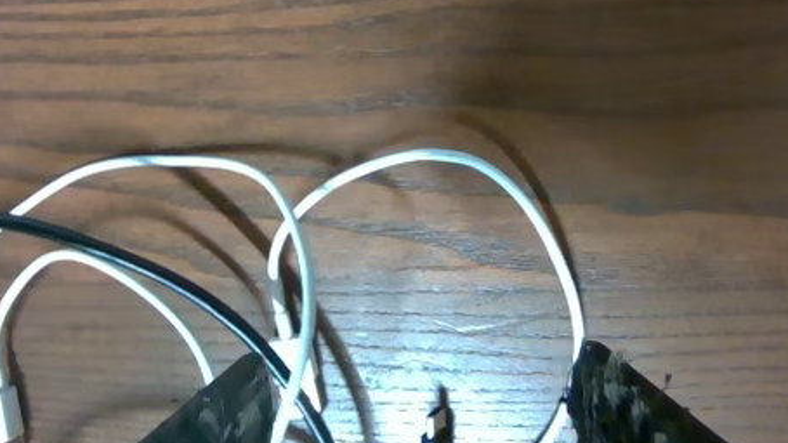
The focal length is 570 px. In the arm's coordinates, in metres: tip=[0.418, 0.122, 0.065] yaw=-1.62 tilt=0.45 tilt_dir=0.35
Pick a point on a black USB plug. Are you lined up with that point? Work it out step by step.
Black USB plug: pixel (438, 423)
Spot straight below the gripper: (454, 317)
Error right in the picture: about -0.005 m
Error up in the picture: about -0.031 m
Picture right, in the arm's axes = (cos(yaw), sin(yaw)) = (cos(-1.62), sin(-1.62)) = (-0.049, -0.999)
Picture up, in the arm's axes = (-sin(yaw), cos(yaw)) = (0.999, -0.049)
Move = error right * picture right + error up * picture up = -0.005 * (-0.049, -0.999) + (-0.031) * (0.999, -0.049) = (-0.031, 0.007) m
Goal = tip + move = (0.418, 0.122) + (-0.031, 0.007) = (0.387, 0.129) m
Length of the move = sqrt((-0.031)^2 + 0.007^2) = 0.032 m
Lined up (within 0.02 m)? 0.032 >= 0.02, so no
